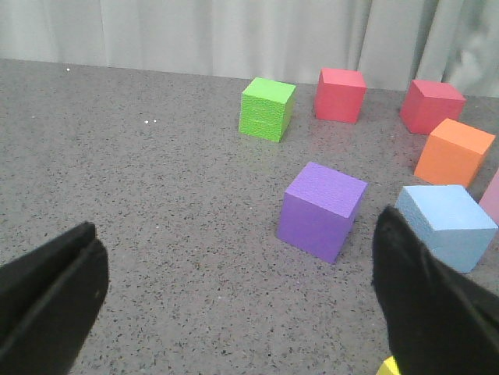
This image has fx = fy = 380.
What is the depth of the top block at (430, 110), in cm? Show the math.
Real size: about 8.0 cm
Edges: (422, 133), (441, 83)
Size in pixels = sqrt((441 - 422)^2 + (133 - 83)^2) = 53 px
Distance from the camera = focal length * real size / size in pixels = 380 * 8.0 / 53 = 57.4 cm
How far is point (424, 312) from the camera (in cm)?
8.0
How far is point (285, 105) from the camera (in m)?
0.499
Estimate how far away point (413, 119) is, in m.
0.574
